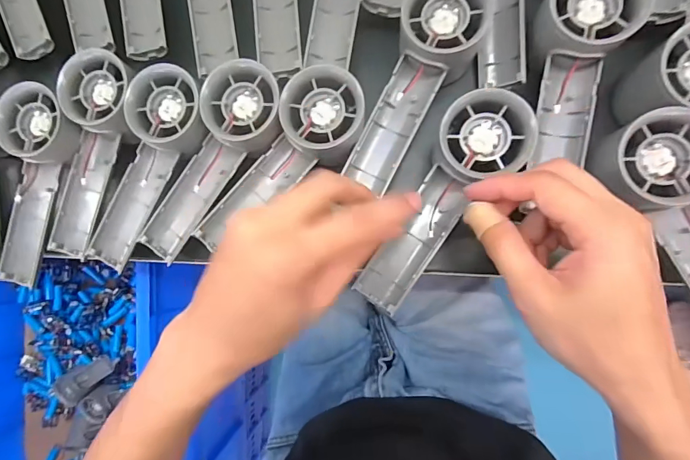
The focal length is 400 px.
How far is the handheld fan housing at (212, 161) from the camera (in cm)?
30.3
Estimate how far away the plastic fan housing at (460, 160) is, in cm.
27.6
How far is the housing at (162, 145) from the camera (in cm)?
31.0
